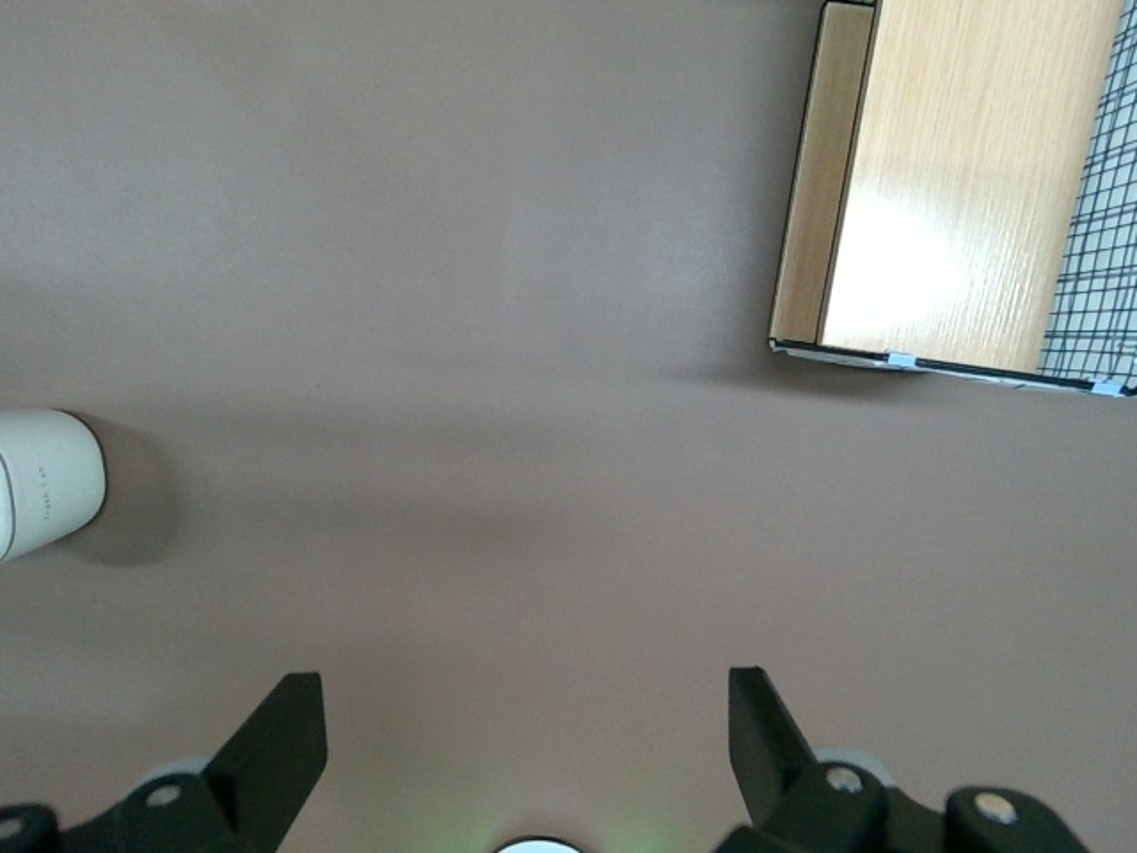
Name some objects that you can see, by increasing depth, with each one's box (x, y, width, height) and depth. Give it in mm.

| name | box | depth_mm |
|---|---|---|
| wooden shelf organizer | [771, 0, 352, 389] | 459 |
| white round object | [0, 411, 107, 151] | 602 |

